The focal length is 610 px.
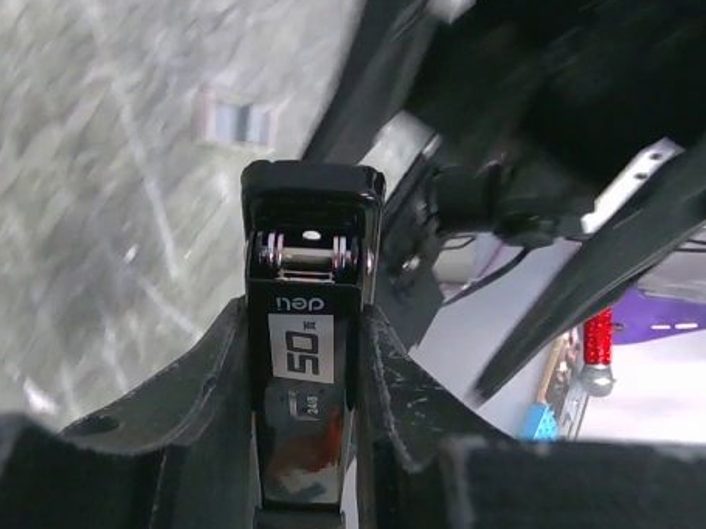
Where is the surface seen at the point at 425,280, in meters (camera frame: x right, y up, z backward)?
(0.067, -0.014, -0.562)

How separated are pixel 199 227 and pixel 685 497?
358 millimetres

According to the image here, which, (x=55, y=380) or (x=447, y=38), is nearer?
(x=447, y=38)

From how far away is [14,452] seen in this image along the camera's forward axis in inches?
1.46

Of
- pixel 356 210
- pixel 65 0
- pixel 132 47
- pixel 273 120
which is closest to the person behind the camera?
pixel 356 210

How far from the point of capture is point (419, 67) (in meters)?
0.21

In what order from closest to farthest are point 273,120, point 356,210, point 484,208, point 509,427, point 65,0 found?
point 356,210
point 65,0
point 273,120
point 484,208
point 509,427

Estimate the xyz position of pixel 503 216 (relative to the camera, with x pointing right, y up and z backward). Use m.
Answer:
(0.123, 0.040, -0.499)

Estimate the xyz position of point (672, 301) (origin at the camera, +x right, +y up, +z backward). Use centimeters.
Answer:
(47.5, -5.5, -91.1)

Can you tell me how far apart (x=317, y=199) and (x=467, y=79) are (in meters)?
0.10

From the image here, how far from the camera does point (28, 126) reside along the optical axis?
11.36 inches

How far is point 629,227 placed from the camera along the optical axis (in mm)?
159

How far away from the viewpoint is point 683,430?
105.1 centimetres

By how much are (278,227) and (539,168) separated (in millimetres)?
114

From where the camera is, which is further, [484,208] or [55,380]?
[484,208]

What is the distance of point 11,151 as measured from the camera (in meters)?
0.28

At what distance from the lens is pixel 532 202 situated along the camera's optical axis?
480 mm

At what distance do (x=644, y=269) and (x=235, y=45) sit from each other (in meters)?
0.31

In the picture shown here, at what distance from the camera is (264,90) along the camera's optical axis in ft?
1.35

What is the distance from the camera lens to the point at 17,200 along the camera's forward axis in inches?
11.25

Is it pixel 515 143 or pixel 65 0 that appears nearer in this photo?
pixel 515 143

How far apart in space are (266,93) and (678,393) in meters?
0.90

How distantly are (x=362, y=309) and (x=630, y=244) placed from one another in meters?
0.08
